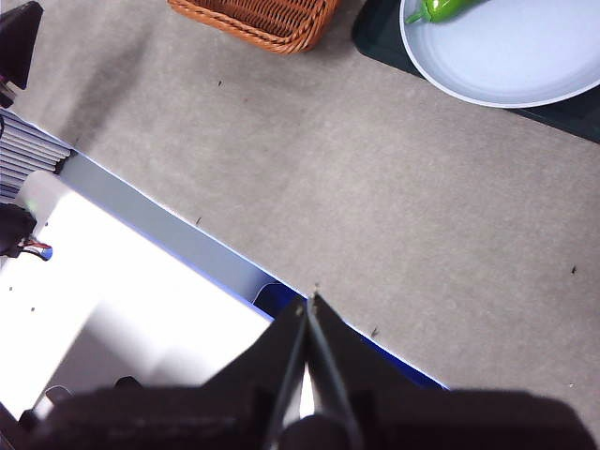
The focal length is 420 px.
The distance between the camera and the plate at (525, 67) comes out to 35.7 centimeters.
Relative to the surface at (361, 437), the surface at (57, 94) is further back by 51.5 centimeters.
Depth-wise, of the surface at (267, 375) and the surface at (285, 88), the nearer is the surface at (267, 375).
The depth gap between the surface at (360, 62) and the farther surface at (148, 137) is 8.2 centimeters.
